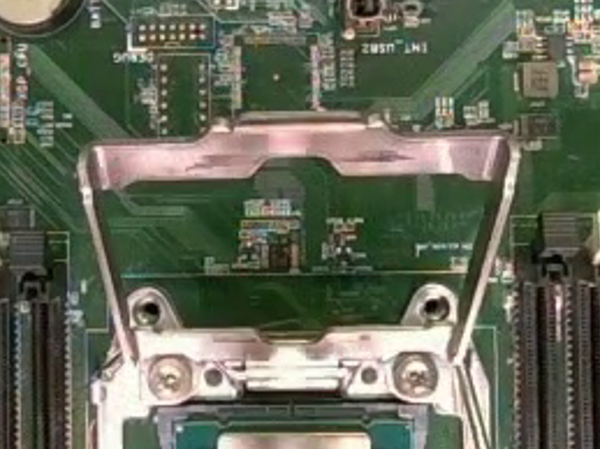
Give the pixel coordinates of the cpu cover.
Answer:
(300, 165)

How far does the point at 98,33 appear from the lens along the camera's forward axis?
0.18 m

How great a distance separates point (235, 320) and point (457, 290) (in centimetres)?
4.4

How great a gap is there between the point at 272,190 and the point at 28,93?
52 millimetres

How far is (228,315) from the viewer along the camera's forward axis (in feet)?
0.59

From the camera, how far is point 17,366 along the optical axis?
6.98 inches

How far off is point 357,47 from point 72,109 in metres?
0.06

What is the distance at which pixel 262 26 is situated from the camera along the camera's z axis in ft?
0.59

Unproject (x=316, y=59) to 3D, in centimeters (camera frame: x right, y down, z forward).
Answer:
(0.3, -3.3, 18.1)

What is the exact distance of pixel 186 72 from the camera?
18.0 centimetres

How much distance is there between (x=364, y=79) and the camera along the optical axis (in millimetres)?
181

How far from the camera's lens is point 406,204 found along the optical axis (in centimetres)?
18.2

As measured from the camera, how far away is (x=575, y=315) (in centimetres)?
17.9

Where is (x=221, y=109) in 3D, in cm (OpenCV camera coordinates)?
(-1.6, -2.3, 18.0)

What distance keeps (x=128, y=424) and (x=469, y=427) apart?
66 millimetres
